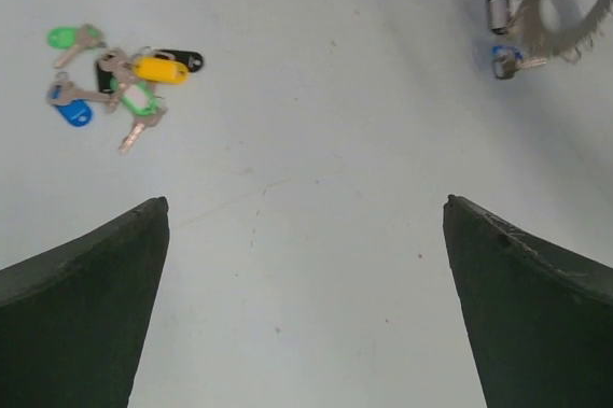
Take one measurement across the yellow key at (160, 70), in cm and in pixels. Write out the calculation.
Actual size ~ 5.0 cm
Opposite edges: (132, 65), (187, 75)
Size in pixels = sqrt((187 - 132)**2 + (75 - 65)**2) = 56 px
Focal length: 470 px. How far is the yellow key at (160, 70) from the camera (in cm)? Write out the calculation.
Depth = focal length * actual size / size in pixels = 470 * 5.0 / 56 = 42.0 cm
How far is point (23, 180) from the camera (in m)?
0.387
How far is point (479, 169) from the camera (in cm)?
43.8
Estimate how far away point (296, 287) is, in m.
0.383
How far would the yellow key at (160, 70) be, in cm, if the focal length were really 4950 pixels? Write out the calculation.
Depth = focal length * actual size / size in pixels = 4950 * 5.0 / 56 = 442.0 cm
